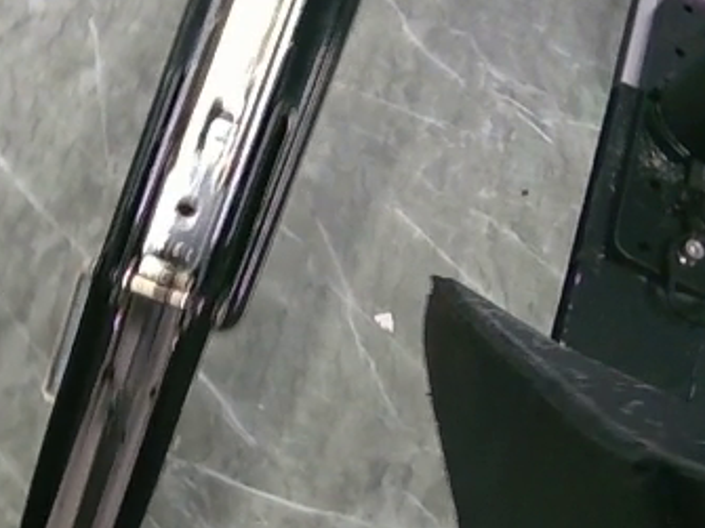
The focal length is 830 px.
Prompt: camera to the spot at [45, 194] distance pls
Response: Close to 13.7 inches.

Prompt: How far back from the lens is the spot at [131, 274]?
Response: It's about 5.7 inches away.

Prompt: Need depth of the spot at [346, 95] from the camera.
Response: It's about 16.6 inches away.

